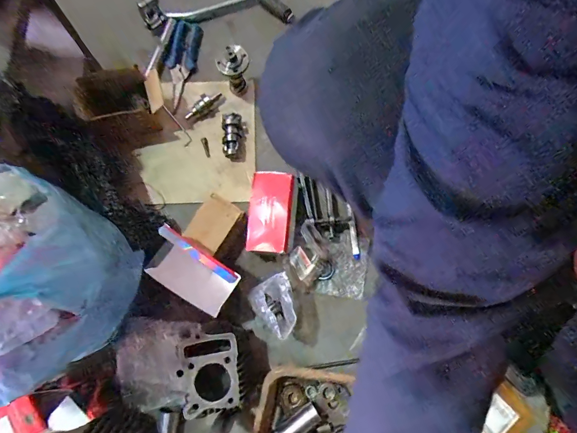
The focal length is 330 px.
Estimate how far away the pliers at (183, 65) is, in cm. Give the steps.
Edges: (197, 25), (173, 110)
Real span parallel to the image plane ≈ 16.8 cm
Apparent span = sqrt((197 - 173)^2 + (110 - 25)^2) = 88 px
Depth = focal length * real span / apparent span = 330 * 16.8 / 88 = 63.0 cm
